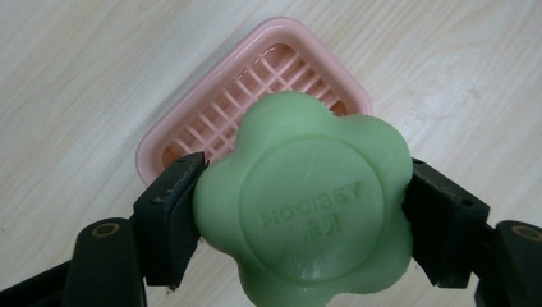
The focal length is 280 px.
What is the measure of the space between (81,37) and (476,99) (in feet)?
0.87

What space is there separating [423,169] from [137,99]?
6.46 inches

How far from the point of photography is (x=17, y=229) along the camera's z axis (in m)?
0.17

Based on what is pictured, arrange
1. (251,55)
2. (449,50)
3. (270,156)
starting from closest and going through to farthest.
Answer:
1. (270,156)
2. (251,55)
3. (449,50)

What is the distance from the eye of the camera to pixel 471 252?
6.9 cm

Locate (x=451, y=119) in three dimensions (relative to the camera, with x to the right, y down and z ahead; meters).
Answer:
(0.127, -0.024, 0.194)

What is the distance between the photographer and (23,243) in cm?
17.3

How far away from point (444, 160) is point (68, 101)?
0.25 metres

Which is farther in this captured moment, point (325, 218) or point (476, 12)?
point (476, 12)

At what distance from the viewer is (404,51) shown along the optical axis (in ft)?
0.62

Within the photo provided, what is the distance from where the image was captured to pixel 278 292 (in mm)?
76

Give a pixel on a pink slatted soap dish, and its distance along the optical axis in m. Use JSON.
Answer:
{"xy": [211, 109], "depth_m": 0.163}

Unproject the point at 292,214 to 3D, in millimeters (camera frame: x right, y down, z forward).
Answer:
(6, 16, 74)

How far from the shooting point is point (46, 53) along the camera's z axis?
169 millimetres

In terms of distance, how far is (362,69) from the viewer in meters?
0.19

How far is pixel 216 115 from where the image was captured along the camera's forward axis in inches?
6.47

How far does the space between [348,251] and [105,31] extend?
0.19 metres

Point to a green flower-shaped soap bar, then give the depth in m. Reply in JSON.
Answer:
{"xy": [307, 205], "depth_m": 0.074}
